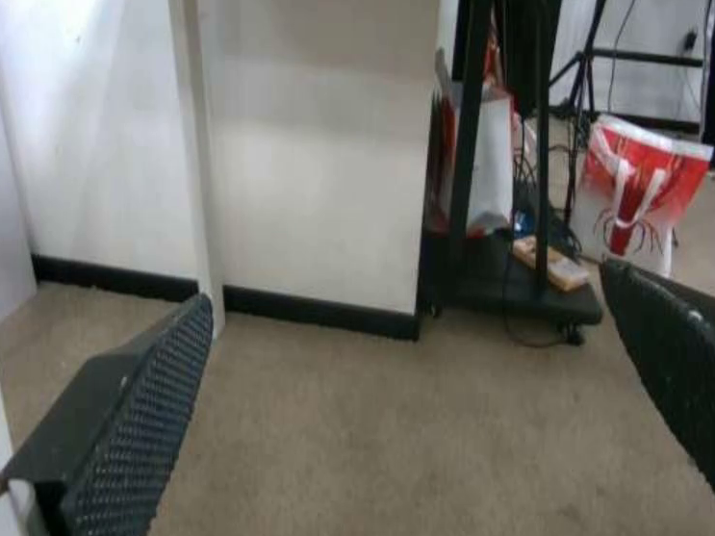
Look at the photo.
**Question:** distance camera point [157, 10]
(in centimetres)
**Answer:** 87.4

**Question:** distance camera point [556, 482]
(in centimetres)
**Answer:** 77.8

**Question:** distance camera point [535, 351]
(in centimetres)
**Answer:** 103.1

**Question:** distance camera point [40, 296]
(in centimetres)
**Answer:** 107.0

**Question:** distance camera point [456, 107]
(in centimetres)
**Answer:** 108.2

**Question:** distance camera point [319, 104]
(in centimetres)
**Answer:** 89.2

